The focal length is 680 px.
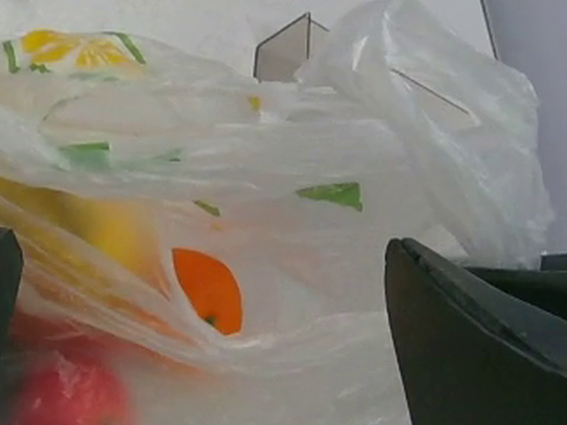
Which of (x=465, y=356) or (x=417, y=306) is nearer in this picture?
(x=465, y=356)

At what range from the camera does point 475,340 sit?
3.94 inches

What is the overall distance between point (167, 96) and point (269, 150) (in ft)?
0.166

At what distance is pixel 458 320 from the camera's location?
0.352 ft

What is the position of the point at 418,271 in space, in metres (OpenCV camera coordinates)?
(0.025, 0.011, 0.130)

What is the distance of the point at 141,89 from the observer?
28.1 cm

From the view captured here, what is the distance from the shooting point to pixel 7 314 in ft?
0.466

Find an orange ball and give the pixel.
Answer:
[210, 290]

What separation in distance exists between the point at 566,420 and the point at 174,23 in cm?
49.5

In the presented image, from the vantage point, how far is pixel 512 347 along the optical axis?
89 millimetres

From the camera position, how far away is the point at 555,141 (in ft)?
2.890

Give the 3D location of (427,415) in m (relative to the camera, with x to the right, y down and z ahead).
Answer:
(0.025, 0.035, 0.124)

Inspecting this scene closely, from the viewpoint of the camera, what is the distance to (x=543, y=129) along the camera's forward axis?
892mm

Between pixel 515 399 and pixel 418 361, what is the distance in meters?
0.043

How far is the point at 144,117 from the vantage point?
0.907 feet

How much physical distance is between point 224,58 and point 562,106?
20.03 inches

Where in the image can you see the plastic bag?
(193, 183)
